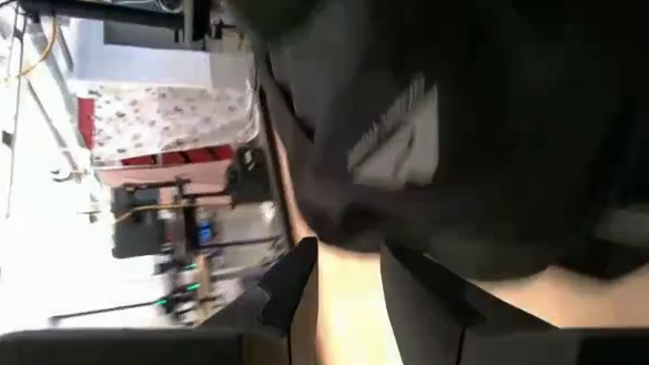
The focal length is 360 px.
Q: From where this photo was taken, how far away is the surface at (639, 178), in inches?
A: 5.7 inches
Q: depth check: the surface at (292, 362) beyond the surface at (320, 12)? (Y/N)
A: N
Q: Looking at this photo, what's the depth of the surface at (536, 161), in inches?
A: 5.4 inches
